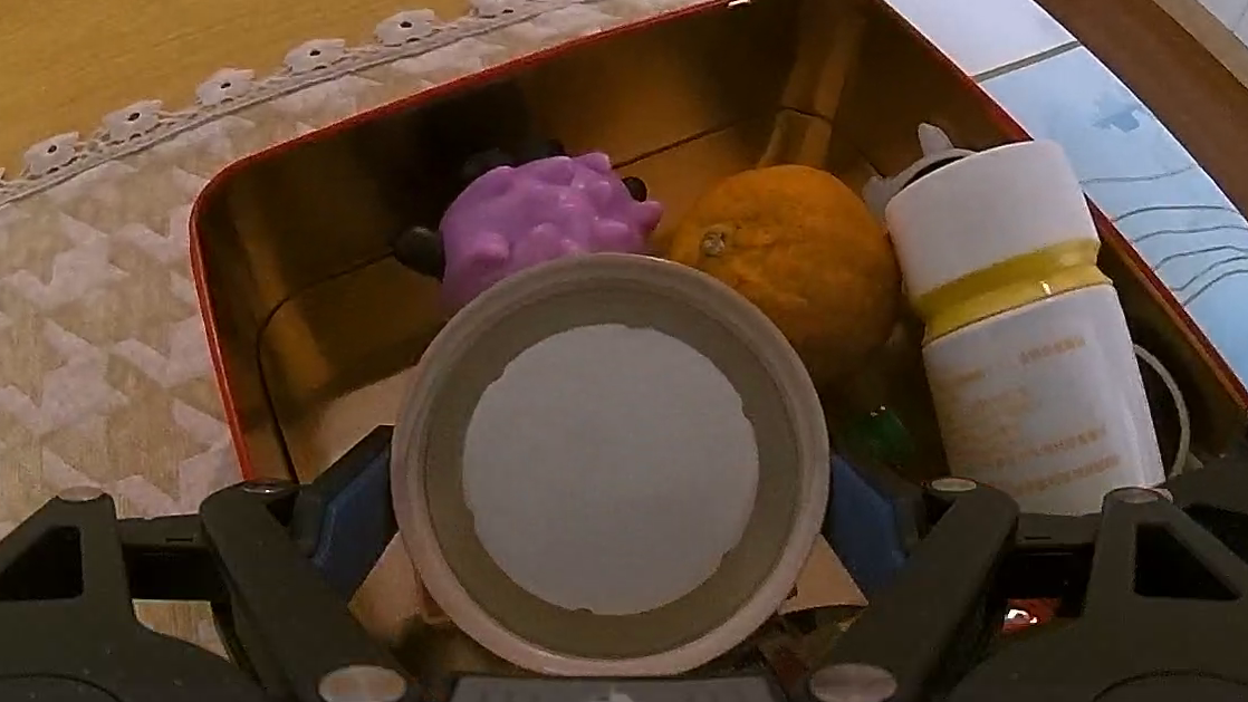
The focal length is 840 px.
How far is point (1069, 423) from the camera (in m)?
0.134
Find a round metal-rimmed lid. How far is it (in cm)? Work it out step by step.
Pixel: (546, 300)
Edge pixels: (392, 464), (827, 464)
Apparent span = 827 − 392 = 435 px
True span ≈ 7.1 cm
Distance from the camera = focal length × true span / apparent span = 840 × 7.1 / 435 = 13.7 cm
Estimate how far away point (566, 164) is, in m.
0.185
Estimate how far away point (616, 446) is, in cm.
13.6
